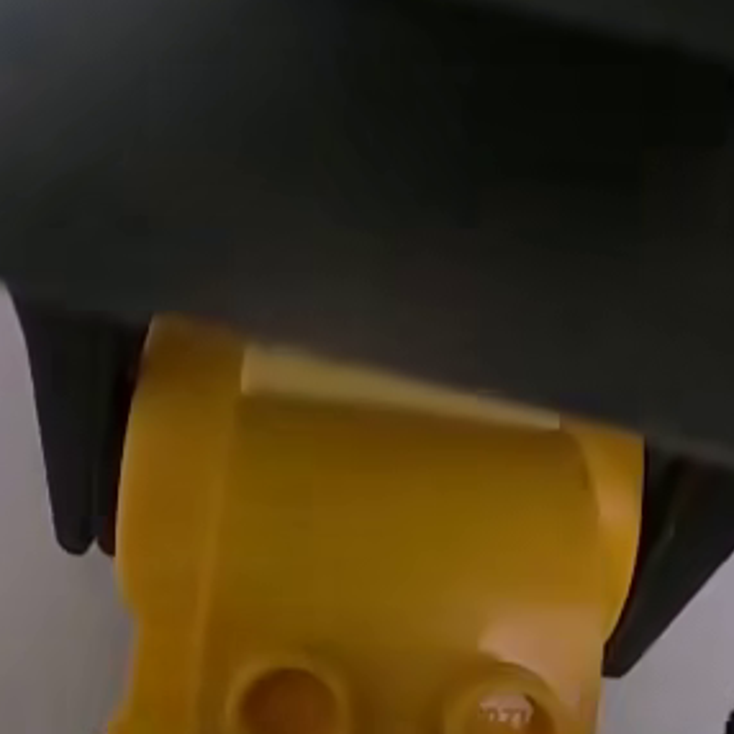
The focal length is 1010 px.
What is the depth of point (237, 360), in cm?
9.7
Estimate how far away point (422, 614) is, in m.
0.084
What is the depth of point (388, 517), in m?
0.087
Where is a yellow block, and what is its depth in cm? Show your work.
Position in the image: (378, 588)
Endpoints: (135, 645), (597, 688)
Size in pixels = √((597 − 135)² + (688 − 645)²) = 464 px
True size ≈ 4.0 cm
Depth = focal length × true size ÷ size in pixels = 1010 × 4.0 ÷ 464 = 8.7 cm
